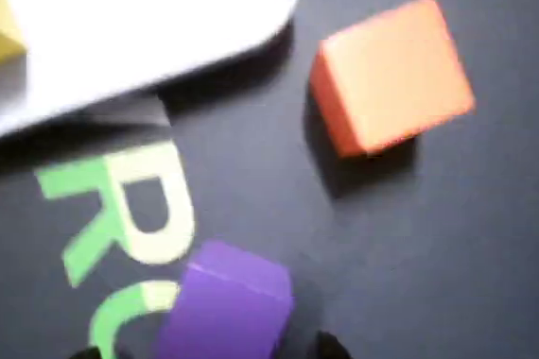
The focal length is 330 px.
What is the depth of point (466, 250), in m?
0.123
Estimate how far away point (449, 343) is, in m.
0.129
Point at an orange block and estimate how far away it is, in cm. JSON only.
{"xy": [388, 78], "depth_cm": 8.1}
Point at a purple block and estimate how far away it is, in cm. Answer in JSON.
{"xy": [220, 333], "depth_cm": 8.9}
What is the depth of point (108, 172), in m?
0.111
